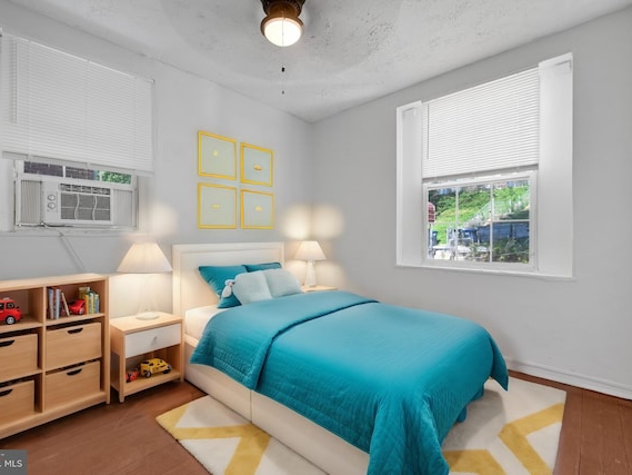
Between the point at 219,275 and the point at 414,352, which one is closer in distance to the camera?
the point at 414,352

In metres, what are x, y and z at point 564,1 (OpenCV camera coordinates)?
(1.70, -1.61, 2.28)

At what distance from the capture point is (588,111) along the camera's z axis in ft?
8.31

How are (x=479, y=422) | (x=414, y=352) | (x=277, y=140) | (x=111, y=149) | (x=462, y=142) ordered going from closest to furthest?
(x=414, y=352) → (x=479, y=422) → (x=111, y=149) → (x=462, y=142) → (x=277, y=140)

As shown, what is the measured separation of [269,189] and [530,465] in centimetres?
326

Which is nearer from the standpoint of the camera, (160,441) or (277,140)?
(160,441)

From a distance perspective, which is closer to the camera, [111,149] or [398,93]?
[111,149]

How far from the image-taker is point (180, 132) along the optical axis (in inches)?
120

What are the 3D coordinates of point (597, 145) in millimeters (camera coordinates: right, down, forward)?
(2093, -689, 2496)

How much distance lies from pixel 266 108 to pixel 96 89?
1798mm

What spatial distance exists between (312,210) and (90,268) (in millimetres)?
2719

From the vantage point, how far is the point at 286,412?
1808 millimetres

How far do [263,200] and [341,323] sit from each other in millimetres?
2085

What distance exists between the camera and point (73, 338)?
6.87 ft

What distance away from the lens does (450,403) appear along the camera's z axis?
162 centimetres

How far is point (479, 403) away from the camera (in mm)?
2298

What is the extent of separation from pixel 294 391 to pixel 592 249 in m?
2.44

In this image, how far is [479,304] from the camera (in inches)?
120

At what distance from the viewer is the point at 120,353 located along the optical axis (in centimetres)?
224

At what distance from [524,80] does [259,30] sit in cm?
227

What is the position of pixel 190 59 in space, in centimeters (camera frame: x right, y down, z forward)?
(-113, -159, 287)

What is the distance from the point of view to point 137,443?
183cm

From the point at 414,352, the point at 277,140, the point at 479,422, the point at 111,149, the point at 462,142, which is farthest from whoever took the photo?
the point at 277,140
